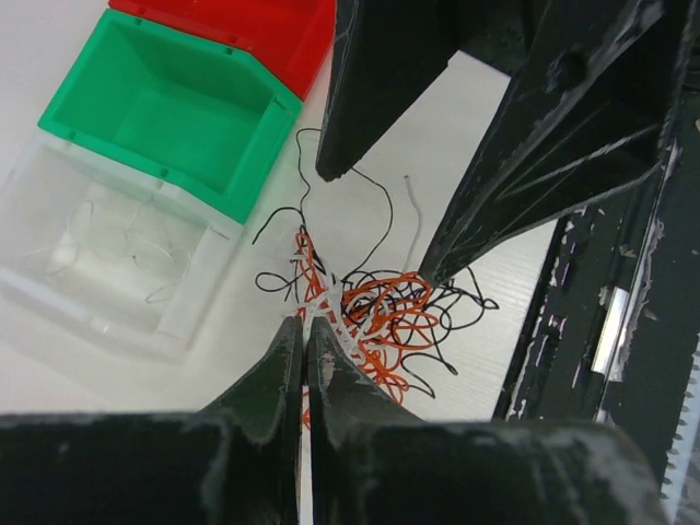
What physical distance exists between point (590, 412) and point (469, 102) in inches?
10.89

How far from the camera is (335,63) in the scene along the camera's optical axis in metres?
0.175

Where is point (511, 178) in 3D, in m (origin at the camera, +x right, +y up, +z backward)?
(0.046, 0.024, -0.140)

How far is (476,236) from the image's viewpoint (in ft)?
0.507

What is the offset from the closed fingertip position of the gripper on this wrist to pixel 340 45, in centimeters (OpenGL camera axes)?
(1.0, 9.8, -2.2)

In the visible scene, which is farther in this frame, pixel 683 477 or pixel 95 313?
pixel 683 477

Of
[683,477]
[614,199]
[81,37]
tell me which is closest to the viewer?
[683,477]

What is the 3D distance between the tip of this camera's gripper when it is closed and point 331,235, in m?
0.268

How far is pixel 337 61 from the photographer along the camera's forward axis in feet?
0.570

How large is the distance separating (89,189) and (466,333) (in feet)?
1.204

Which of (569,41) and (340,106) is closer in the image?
(569,41)

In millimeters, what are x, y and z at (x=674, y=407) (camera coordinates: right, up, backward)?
(241, -108, -369)

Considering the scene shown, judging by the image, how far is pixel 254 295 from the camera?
404 millimetres

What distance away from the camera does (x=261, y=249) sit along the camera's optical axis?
413 mm

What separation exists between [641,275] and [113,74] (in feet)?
1.569

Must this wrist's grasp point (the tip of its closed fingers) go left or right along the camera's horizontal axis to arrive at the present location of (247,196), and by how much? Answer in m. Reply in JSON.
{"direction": "left", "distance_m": 0.072}

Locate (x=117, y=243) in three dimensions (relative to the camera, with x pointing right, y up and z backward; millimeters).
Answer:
(-214, 18, -418)

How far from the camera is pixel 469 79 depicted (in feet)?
1.444

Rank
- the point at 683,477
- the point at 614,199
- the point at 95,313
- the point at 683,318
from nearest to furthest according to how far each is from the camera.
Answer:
the point at 95,313, the point at 683,477, the point at 683,318, the point at 614,199

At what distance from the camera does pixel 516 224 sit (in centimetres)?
16.3

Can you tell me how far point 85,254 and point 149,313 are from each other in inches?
3.41

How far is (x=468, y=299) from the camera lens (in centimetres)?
39.6

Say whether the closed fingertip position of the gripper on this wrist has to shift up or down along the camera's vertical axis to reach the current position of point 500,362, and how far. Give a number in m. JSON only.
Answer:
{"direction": "down", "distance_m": 0.061}

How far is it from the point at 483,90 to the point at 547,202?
31.3 cm

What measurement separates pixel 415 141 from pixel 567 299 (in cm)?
18.4

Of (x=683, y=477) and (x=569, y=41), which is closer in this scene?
(x=569, y=41)

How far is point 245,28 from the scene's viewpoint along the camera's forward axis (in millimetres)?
460
